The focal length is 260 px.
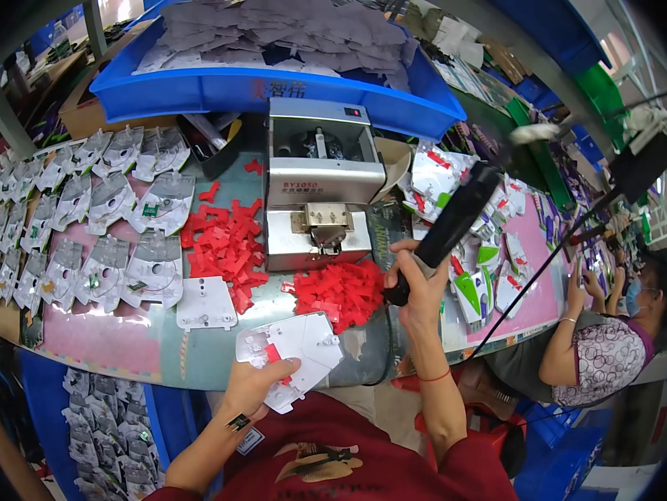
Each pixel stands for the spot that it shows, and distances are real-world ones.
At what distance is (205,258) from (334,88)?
27.3cm

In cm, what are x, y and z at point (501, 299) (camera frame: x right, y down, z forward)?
(33.9, 9.5, 43.0)

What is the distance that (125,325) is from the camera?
0.25m

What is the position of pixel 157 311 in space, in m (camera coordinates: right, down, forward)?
(-0.236, 0.079, 0.278)

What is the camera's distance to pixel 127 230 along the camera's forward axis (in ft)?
0.94

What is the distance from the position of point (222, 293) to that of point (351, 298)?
0.17 meters

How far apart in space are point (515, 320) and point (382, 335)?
1.104 feet

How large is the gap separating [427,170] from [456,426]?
41.1 centimetres

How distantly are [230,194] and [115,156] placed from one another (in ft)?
0.81

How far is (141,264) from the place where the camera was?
0.911 feet

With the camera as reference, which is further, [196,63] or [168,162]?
[168,162]

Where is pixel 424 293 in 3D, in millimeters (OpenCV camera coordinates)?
(102, 47, 273)

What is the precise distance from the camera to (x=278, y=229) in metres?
0.28

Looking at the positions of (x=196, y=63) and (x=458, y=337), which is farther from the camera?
(x=458, y=337)

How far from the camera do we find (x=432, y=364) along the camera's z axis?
0.29 meters

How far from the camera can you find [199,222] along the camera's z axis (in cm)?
32.3

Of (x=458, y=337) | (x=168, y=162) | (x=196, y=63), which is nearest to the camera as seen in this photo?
(x=196, y=63)

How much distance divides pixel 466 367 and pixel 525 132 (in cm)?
71.5

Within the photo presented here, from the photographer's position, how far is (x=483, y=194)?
22.2 centimetres

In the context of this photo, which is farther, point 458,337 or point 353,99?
point 458,337

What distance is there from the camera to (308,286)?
0.33 metres

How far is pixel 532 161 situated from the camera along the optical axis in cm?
73.5

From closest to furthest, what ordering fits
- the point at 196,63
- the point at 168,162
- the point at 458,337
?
the point at 196,63
the point at 168,162
the point at 458,337
